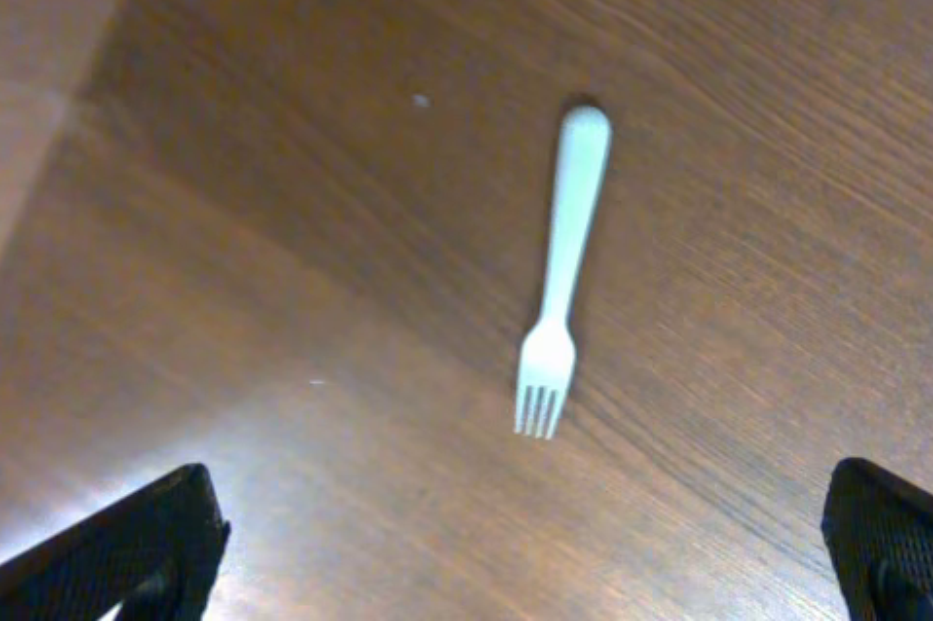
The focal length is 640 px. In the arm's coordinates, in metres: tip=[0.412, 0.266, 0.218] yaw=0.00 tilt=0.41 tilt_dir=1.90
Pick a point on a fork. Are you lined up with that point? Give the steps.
Fork: pixel (548, 355)
Spot straight below the gripper: (589, 311)
Offset right in the image ≈ -0.020 m
Offset up in the image ≈ -0.022 m
Image right, in the arm's axes = (cos(yaw), sin(yaw)) = (cos(0.00), sin(0.00)) = (1.000, 0.000)
Image up, in the arm's axes = (-sin(yaw), cos(yaw)) = (0.000, 1.000)
Move = offset right * image right + offset up * image up = -0.020 * (1.000, 0.000) + (-0.022) * (0.000, 1.000) = (-0.020, -0.022) m
Target = tip + move = (0.412, 0.266) + (-0.020, -0.022) = (0.392, 0.244) m
Distance to move = sqrt((-0.020)^2 + (-0.022)^2) = 0.030 m
Lined up (within 0.02 m)? 0.030 >= 0.02, so no
